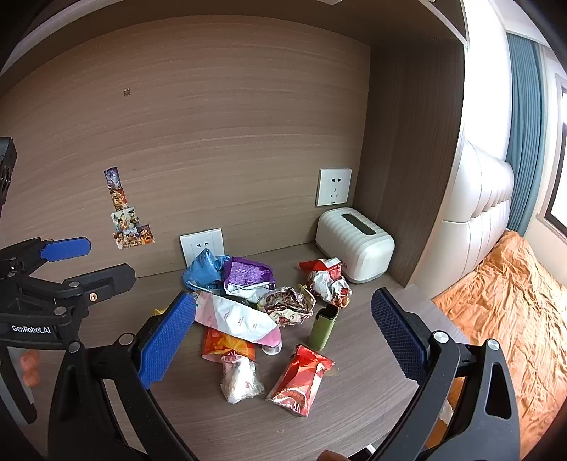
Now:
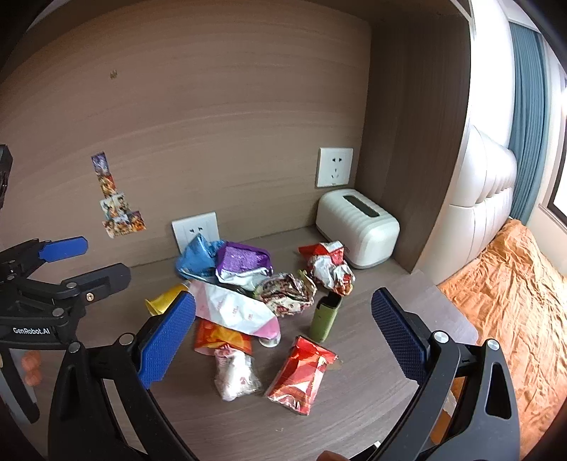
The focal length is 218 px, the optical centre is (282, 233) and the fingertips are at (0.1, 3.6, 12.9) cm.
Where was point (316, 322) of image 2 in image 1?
[315, 332]
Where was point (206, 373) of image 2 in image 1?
[212, 379]
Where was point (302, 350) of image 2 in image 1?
[302, 357]
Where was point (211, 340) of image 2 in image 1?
[217, 347]
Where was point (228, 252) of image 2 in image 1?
[234, 267]
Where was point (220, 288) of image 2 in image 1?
[227, 300]
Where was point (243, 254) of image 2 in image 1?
[247, 268]
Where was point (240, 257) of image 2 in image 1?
[244, 272]
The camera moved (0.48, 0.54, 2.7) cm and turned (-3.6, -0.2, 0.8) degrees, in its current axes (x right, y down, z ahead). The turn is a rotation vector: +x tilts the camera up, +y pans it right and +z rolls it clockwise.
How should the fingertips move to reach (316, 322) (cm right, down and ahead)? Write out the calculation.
In image 1: (315, 332)
Lens distortion: small
With the camera's turn undone = (315, 332) rotated by (3.6, 0.2, -0.8) degrees = (316, 316)
Shift in y = 316 - 322 = -6 px, too small to triangulate
Depth ≈ 25.4 cm
Right of the camera ≈ 4.2 cm
Down from the camera ≈ 11.1 cm
From the fingertips = (right, down, depth) - fingertips = (4.2, 11.1, 25.4) - (0.1, 3.6, 12.9) = (4.1, 7.5, 12.5) cm
Between the fingers? no
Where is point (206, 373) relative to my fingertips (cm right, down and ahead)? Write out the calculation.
In image 1: (212, 379)
Lens distortion: too large to triangulate
Depth ≈ 23.1 cm
Right of the camera ≈ -10.1 cm
Down from the camera ≈ 18.5 cm
From the fingertips = (right, down, depth) - fingertips = (-10.1, 18.5, 23.1) - (0.1, 3.6, 12.9) = (-10.2, 14.9, 10.2) cm
Between the fingers? no
